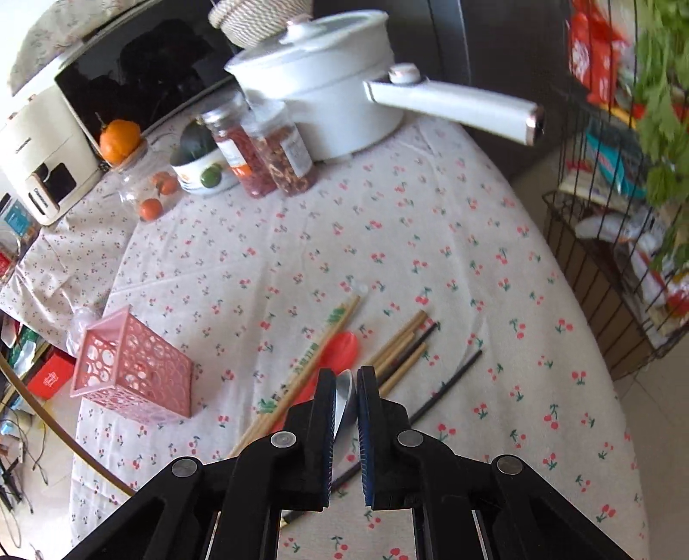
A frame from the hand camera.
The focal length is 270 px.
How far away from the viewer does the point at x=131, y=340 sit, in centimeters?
Somewhere near 22.4 cm.
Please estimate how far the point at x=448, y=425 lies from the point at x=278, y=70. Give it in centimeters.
It comes to 39.7 cm.
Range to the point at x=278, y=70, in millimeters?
Approximately 303 mm.
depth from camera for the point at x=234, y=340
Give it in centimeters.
Roughly 30.6 cm.
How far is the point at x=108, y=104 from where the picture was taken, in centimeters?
Its depth is about 41.0 cm.
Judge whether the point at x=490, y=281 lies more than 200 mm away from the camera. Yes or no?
yes
